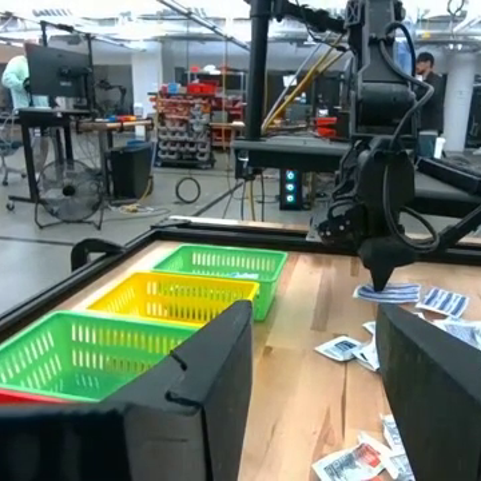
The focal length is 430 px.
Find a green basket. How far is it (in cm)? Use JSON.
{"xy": [231, 262], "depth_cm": 60.5}
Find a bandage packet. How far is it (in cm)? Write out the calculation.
Pixel: (442, 301)
Edges: (425, 297), (465, 308)
Span in the image = sqrt((465 - 425)**2 + (308 - 297)**2) = 41 px
Real span ~ 5.3 cm
Depth = focal length * real span / span in the image = 430 * 5.3 / 41 = 55.6 cm
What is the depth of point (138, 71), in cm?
461.8
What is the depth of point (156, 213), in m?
3.751
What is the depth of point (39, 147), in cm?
374.6
